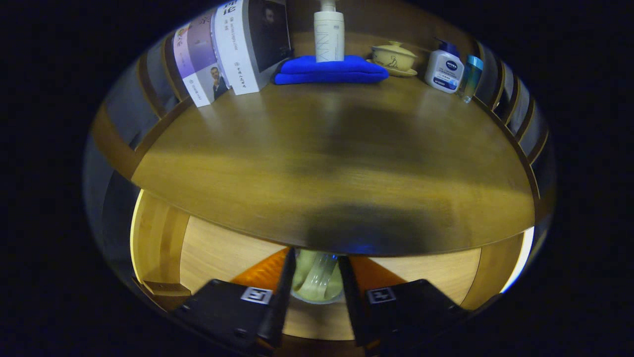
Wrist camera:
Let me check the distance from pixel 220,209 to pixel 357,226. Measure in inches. About 2.8 inches, straight-line.
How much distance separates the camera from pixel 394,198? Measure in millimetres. Estimated at 77 millimetres.
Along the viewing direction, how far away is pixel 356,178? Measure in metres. Approximately 0.084 metres.
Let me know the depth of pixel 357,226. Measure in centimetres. Around 7.0 centimetres.
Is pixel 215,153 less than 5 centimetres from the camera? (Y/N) N.
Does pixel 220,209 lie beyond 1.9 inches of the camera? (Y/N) Y.
